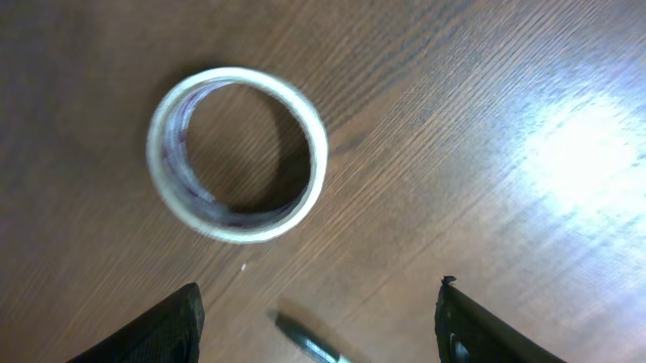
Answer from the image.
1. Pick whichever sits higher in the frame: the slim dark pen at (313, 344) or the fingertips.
The fingertips.
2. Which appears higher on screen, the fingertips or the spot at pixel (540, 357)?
The fingertips.
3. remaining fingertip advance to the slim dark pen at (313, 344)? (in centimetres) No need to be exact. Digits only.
9
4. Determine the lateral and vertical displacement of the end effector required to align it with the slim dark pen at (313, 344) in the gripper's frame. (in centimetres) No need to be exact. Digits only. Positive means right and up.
(-1, -13)
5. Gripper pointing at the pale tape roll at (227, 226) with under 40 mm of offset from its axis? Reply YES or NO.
NO.
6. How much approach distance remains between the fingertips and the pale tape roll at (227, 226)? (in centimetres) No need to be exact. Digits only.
8
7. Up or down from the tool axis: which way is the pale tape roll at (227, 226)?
down
